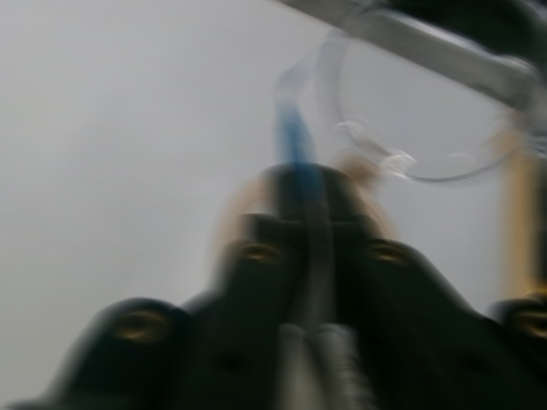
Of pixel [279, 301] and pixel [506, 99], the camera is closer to pixel [279, 301].
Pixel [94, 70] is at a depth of 0.273 m.
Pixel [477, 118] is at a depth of 0.142 m.
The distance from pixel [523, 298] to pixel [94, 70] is 0.373 m.
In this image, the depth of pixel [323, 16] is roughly 0.355 m.
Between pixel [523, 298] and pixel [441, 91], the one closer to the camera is pixel [441, 91].
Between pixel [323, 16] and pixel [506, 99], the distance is 0.267 m.
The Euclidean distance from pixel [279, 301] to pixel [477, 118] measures 0.122 m.
